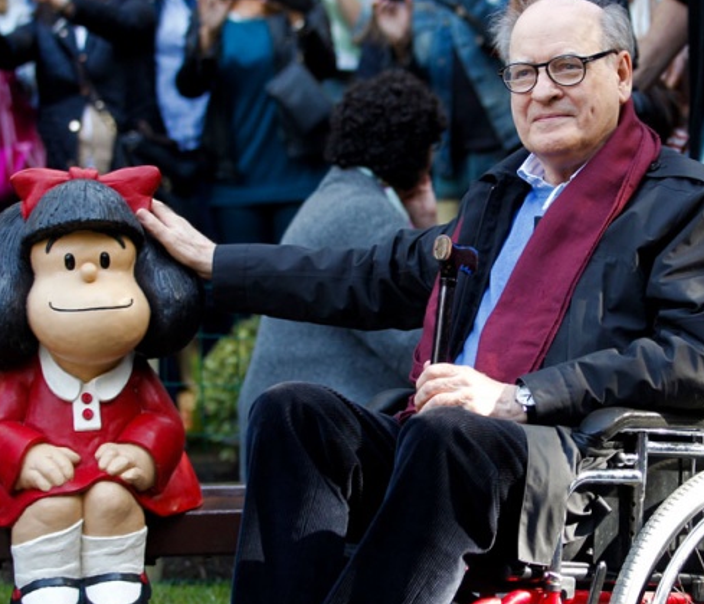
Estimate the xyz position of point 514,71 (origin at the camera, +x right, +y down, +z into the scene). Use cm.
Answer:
(39, -56, 736)

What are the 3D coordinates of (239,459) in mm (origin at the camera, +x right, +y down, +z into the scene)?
(-427, 600, 11580)

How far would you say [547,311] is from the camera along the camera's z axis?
6.98 meters

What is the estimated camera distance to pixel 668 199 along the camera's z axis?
6975mm

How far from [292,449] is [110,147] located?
6.68 meters

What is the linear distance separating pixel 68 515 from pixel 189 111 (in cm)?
635

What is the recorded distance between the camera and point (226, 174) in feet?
43.4

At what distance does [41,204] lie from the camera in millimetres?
7328

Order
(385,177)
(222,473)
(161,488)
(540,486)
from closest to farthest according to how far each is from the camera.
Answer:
(540,486) < (161,488) < (385,177) < (222,473)

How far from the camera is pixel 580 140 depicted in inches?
286

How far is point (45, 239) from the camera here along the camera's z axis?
7322 mm

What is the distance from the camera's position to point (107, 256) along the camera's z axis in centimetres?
736

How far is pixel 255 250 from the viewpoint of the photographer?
314 inches

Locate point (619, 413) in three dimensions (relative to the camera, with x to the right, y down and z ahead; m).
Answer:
(0.57, 0.24, 6.45)

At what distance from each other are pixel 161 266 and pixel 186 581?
10.9ft

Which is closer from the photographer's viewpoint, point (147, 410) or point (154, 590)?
point (147, 410)

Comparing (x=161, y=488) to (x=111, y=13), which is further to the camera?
(x=111, y=13)

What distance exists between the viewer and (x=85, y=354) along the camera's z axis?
729cm

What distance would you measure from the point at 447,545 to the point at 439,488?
4.7 inches

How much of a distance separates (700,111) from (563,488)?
138 inches

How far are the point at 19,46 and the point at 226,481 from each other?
7.41 feet

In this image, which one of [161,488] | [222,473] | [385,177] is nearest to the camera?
[161,488]

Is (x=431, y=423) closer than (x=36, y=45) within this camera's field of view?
Yes
